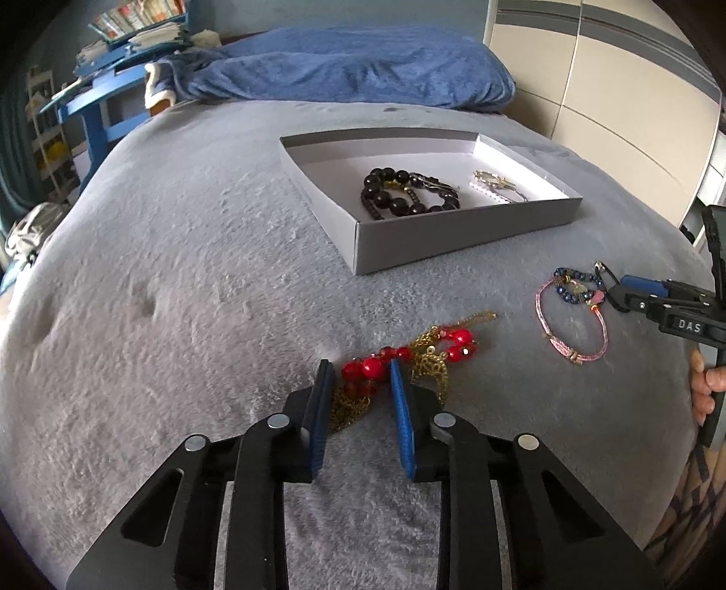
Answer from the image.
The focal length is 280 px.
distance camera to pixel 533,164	28.5 cm
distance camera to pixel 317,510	7.9 cm
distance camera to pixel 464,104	79.4 cm
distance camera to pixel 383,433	10.3 cm
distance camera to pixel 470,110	83.3 cm
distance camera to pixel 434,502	8.3 cm
